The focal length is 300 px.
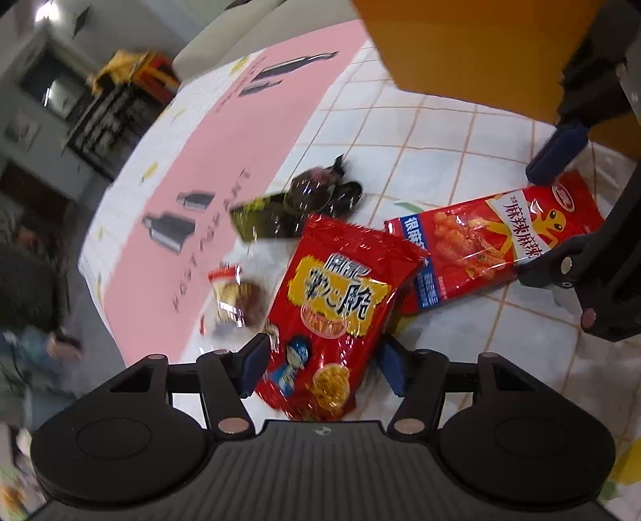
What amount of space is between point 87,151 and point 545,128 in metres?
3.518

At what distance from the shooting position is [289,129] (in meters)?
0.281

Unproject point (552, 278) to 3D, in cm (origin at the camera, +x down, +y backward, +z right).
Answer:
(0.5, -9.0, 8.9)

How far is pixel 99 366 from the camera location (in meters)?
1.176

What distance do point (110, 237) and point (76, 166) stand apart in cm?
443.0

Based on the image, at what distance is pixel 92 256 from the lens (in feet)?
1.735

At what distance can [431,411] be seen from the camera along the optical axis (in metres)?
0.063

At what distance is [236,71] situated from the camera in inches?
19.99

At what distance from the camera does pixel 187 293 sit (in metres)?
0.253

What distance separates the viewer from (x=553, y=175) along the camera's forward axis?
115 mm

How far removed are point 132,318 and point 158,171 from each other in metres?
0.289

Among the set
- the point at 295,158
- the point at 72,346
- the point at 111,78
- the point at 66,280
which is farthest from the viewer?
the point at 66,280

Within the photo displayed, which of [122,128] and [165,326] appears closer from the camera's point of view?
[165,326]

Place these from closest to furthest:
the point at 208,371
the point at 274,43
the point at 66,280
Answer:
the point at 208,371 < the point at 274,43 < the point at 66,280

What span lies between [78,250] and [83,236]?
19.2 cm

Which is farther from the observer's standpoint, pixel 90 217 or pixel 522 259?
pixel 90 217

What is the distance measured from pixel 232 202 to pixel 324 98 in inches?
5.70

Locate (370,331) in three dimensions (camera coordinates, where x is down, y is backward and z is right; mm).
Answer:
(26, -118, 20)

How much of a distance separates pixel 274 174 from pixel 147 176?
1.305ft

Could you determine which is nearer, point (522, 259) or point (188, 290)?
point (522, 259)

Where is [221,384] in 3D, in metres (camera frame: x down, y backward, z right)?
(0.034, -0.077, -0.029)

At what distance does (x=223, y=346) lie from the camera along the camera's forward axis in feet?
0.667

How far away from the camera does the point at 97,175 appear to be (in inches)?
135.44
